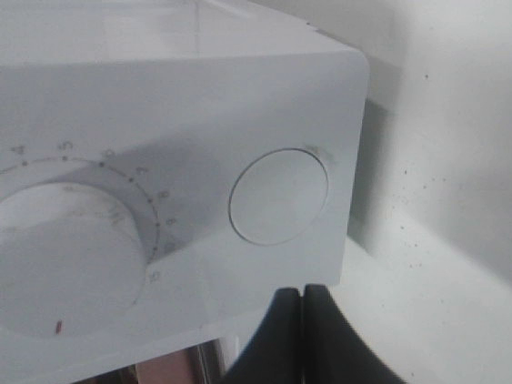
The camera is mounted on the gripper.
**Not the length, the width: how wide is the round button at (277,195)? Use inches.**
1.4 inches

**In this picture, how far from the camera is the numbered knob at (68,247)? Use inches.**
4.1 inches

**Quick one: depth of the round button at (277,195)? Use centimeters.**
14.5 centimeters

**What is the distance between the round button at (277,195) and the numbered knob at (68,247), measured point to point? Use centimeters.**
6.3 centimeters

